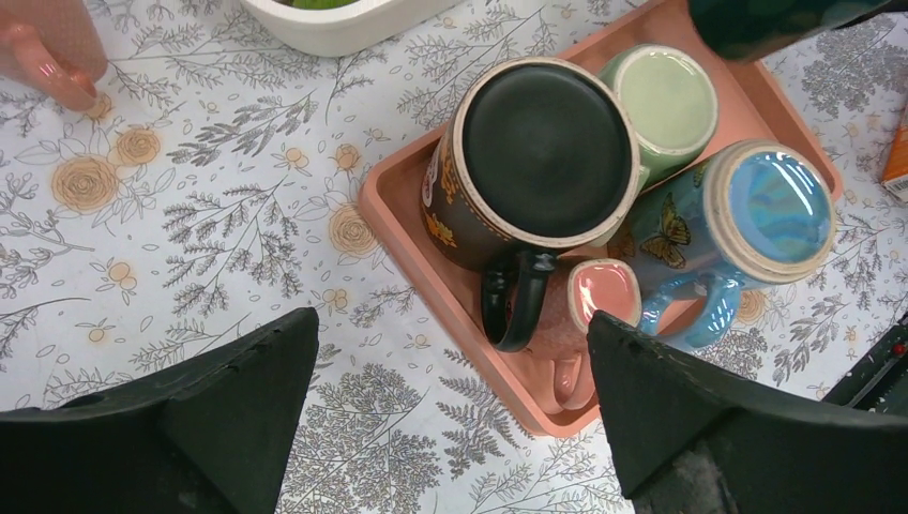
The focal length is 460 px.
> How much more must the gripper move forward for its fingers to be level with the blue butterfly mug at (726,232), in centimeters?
8.7 cm forward.
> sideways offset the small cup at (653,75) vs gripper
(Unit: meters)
About 0.123 m to the right, I think.
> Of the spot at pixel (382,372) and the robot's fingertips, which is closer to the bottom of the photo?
The spot at pixel (382,372) is closer to the bottom edge than the robot's fingertips.
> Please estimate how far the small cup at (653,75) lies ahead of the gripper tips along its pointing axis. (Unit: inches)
The small cup at (653,75): 7.4 in.
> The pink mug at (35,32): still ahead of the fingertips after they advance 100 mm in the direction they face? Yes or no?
yes
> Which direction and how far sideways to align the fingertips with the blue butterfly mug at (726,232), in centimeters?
About 14.6 cm to the right.
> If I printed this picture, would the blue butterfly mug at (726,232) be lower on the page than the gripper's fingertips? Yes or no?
No.
